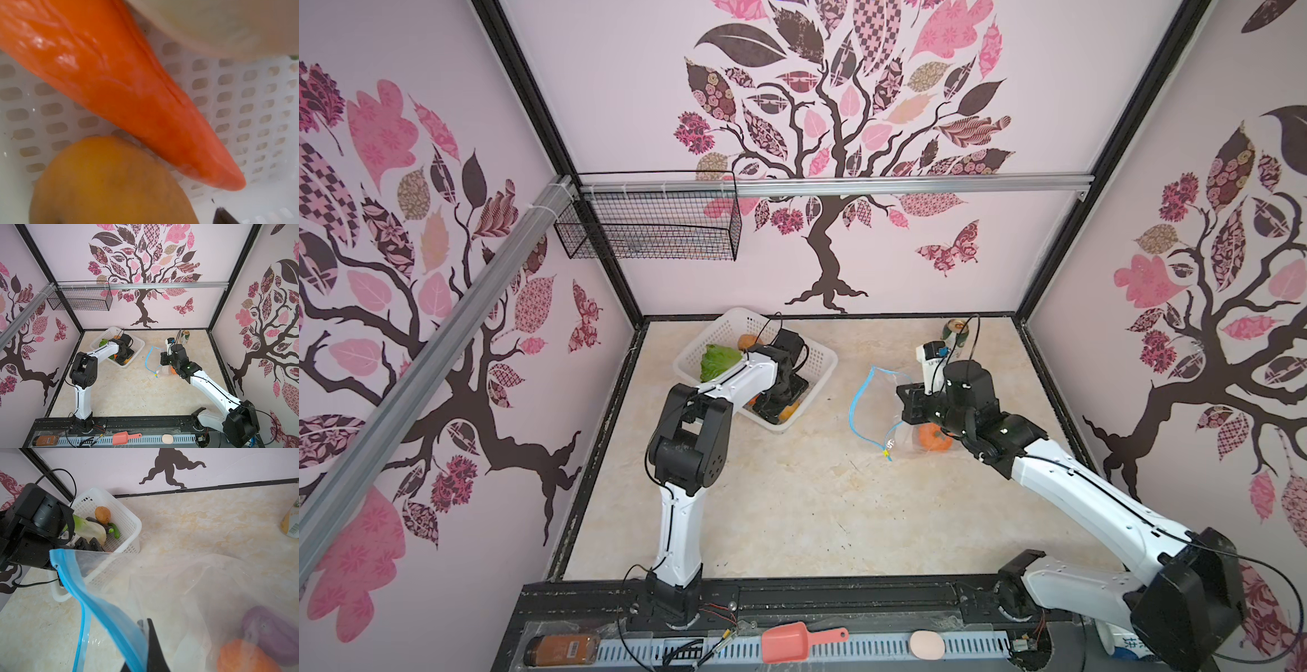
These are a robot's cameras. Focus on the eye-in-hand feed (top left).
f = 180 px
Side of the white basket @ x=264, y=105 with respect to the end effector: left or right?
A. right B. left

A

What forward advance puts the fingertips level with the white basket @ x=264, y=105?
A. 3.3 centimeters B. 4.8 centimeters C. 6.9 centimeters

B

